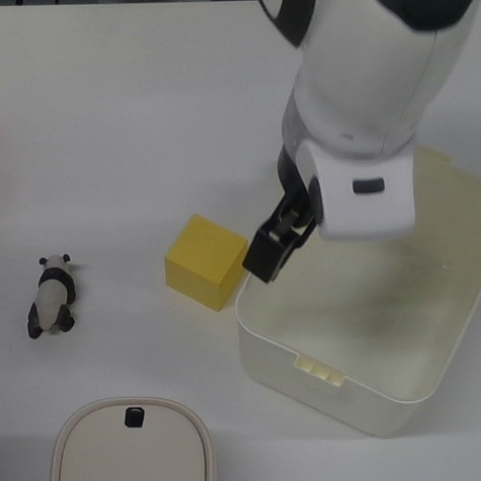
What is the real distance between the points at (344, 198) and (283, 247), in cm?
10.3
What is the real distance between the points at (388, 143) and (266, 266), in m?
0.169
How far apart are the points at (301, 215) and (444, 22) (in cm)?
23.0
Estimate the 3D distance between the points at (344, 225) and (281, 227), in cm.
10.6
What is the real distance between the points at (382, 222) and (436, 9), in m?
0.155
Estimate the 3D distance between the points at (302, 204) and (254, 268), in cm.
7.8
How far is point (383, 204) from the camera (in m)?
0.596
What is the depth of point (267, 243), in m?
0.692
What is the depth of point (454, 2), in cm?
47.7
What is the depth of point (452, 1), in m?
0.476
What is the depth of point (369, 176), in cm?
61.7
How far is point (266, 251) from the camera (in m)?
0.706
